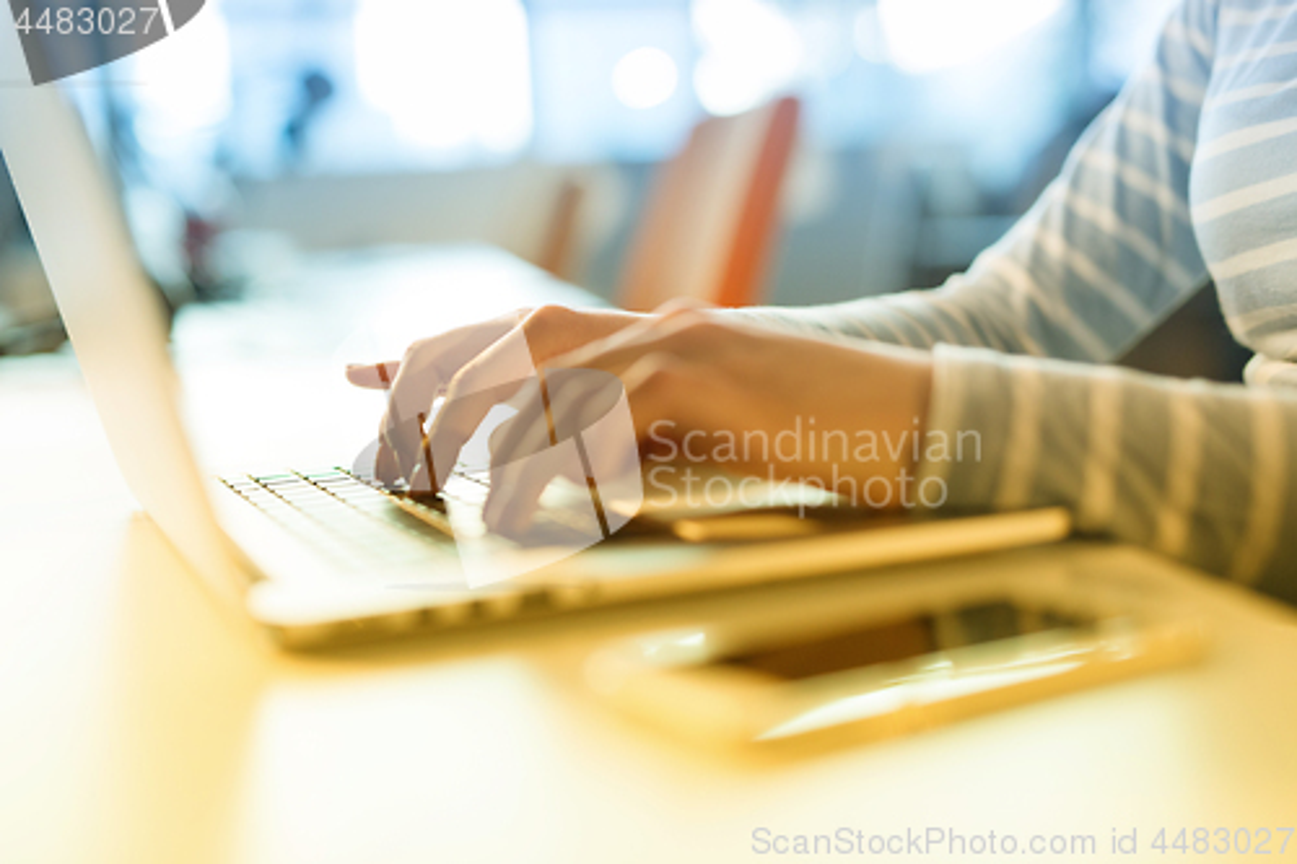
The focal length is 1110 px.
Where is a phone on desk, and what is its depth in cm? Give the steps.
Position in the image: (888, 665)
Edge pixels: (592, 686), (1199, 629)
Apparent size = √((1199 − 592)² + (686 − 629)²) = 610 px
Actual size ≈ 14.0 cm
Distance from the camera = focal length × actual size / apparent size = 1110 × 14.0 / 610 = 25.5 cm
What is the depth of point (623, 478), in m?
0.370
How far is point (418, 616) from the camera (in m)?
0.287
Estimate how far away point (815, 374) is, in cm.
35.3
